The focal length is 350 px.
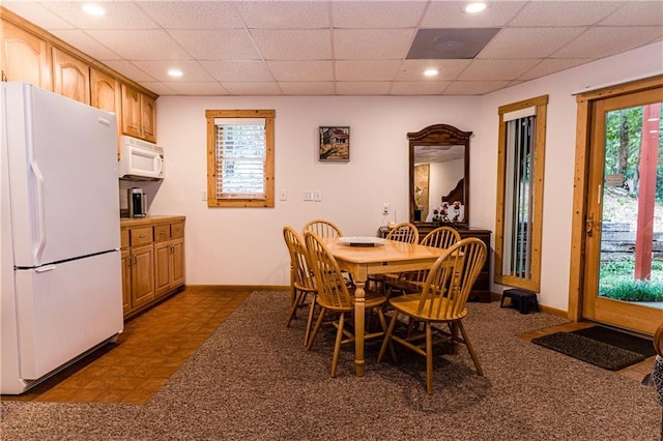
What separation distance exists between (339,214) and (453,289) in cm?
240

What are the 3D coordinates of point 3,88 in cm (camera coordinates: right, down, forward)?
(-182, -73, 194)

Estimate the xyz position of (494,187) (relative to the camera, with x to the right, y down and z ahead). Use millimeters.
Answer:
(1969, -394, 4203)

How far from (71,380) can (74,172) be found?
134 centimetres

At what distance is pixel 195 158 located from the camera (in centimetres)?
439

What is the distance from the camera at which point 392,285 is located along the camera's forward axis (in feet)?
10.1

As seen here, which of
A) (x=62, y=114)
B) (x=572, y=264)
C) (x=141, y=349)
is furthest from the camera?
(x=572, y=264)

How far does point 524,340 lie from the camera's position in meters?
2.89

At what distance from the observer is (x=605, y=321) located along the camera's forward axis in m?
3.25

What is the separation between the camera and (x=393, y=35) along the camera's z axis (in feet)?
8.90

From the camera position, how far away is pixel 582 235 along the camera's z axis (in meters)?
3.37

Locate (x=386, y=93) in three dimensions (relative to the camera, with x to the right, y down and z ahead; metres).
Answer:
(0.68, -1.56, 4.29)

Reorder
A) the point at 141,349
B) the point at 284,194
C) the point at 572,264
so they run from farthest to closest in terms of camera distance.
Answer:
the point at 284,194 → the point at 572,264 → the point at 141,349

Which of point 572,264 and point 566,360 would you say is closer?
point 566,360

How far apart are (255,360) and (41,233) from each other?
60.6 inches

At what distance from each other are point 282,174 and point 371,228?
52.1 inches

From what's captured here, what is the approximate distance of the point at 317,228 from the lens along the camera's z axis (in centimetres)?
436

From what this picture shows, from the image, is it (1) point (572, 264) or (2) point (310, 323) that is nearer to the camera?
(2) point (310, 323)

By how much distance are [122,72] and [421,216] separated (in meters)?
3.67

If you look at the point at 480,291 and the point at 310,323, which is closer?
the point at 310,323

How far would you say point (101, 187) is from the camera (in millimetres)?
2529

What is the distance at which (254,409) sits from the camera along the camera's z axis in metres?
1.91

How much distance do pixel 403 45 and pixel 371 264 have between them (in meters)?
1.88
